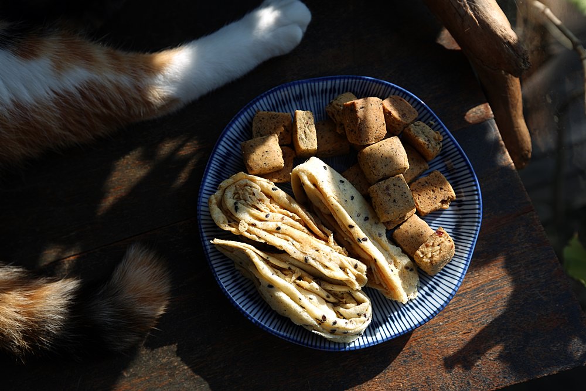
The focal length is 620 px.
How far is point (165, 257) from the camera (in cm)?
43.2
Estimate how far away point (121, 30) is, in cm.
45.6
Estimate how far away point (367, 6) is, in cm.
45.9
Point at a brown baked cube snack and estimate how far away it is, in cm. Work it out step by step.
Position in the image: (392, 200)
Edge pixels: (387, 179), (398, 224)
Span in the image = √((398 - 387)² + (224 - 179)²) = 46 px
Physical span ≈ 3.1 cm
Depth = focal length · physical span / span in the image = 620 · 3.1 / 46 = 41.8 cm
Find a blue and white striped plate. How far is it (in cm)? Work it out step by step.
Position in the image: (382, 308)
Edge pixels: (216, 143), (462, 277)
Span in the image = √((462 - 216)² + (277 - 143)²) = 280 px
Physical span ≈ 18.9 cm
Depth = focal length · physical span / span in the image = 620 · 18.9 / 280 = 41.9 cm
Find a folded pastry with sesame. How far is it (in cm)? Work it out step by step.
Position in the image: (302, 292)
Edge pixels: (211, 242), (364, 329)
Span in the image = √((364 - 211)² + (329 - 242)²) = 176 px
Physical span ≈ 11.2 cm
Depth = focal length · physical span / span in the image = 620 · 11.2 / 176 = 39.5 cm
